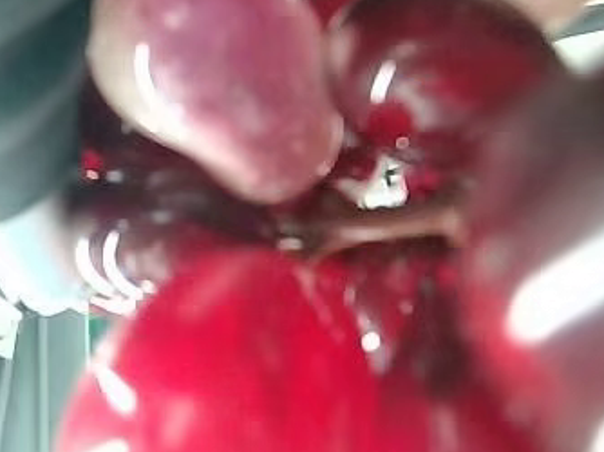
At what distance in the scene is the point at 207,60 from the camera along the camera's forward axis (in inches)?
2.89

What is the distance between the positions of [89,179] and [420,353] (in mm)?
56

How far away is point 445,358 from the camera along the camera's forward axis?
0.272 ft

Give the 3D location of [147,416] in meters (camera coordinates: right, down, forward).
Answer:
(-0.018, 0.023, 0.068)

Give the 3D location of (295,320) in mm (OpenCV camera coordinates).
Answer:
(-1, 12, 77)

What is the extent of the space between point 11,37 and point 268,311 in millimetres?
47

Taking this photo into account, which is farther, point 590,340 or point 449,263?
point 449,263

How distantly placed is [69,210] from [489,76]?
0.205 feet

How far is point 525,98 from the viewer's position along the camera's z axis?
0.071m

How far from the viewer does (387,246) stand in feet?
0.291

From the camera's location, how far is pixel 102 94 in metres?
0.085

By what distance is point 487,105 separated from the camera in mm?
72

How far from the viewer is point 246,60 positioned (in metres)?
0.076

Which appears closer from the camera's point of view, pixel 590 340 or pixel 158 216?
pixel 590 340

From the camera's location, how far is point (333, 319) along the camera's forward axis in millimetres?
82

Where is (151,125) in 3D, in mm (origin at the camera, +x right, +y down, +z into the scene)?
(-20, -14, 76)

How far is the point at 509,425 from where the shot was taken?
3.37 inches

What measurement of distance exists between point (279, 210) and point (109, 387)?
0.117 ft

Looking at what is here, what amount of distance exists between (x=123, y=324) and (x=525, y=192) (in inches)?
1.95
